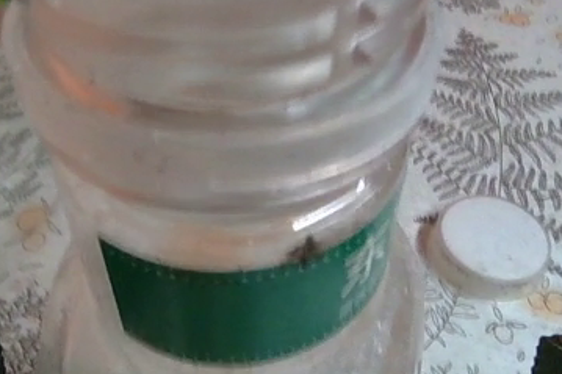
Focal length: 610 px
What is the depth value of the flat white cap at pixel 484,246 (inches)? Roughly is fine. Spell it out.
Eight inches.
